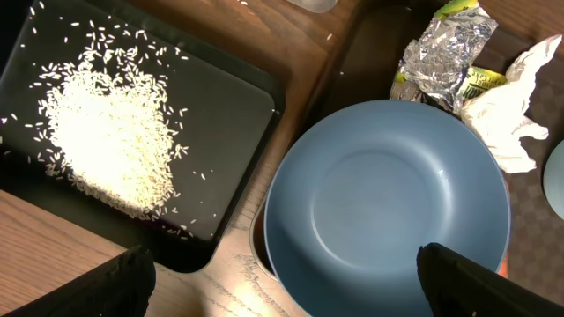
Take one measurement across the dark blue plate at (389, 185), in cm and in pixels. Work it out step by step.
Physical span ≈ 19.7 cm
Edge pixels: (266, 208), (508, 208)
Span in pixels = 508 - 266 = 242 px
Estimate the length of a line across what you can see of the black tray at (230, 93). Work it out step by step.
Physical span ≈ 19.8 cm
Edge pixels: (66, 218), (158, 21)
Span in pixels = sqrt((158 - 66)^2 + (218 - 21)^2) = 217 px
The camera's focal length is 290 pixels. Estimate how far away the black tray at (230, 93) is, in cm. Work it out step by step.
Depth = focal length * physical span / span in pixels = 290 * 19.8 / 217 = 26.5 cm
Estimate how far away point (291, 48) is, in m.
0.27
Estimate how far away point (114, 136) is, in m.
0.27
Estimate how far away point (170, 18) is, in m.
0.27
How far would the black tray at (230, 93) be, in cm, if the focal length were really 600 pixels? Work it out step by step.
Depth = focal length * physical span / span in pixels = 600 * 19.8 / 217 = 54.7 cm
